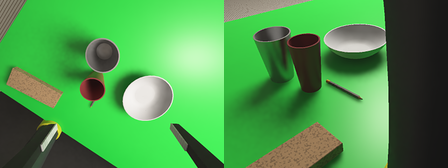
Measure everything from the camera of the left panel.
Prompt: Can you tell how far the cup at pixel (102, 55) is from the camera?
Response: 38.9 centimetres

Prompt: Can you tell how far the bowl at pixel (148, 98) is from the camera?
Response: 44.9 centimetres

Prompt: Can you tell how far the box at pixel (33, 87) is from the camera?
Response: 40.5 centimetres

